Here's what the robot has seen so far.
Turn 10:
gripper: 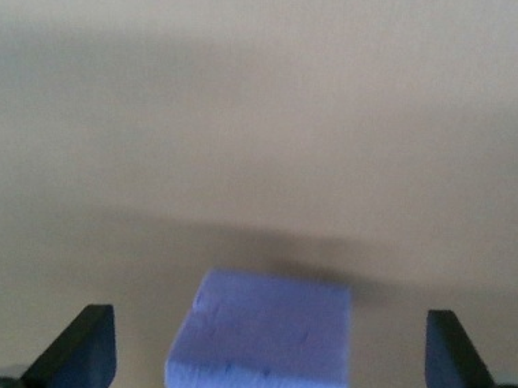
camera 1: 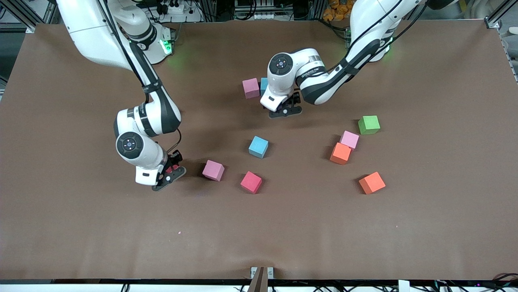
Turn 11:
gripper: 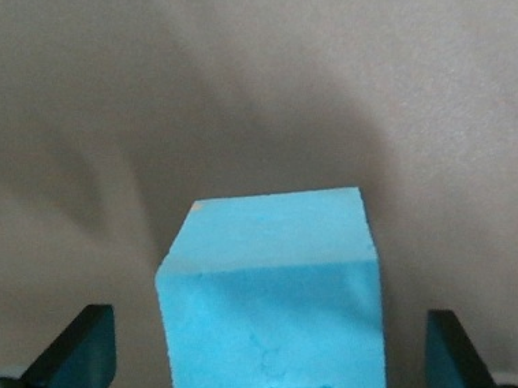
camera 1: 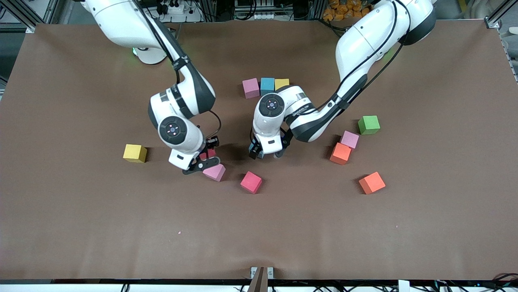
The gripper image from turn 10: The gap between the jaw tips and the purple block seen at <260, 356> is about 8 millimetres.
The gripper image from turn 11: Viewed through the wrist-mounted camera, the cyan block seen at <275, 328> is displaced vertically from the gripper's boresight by 13 millimetres up.
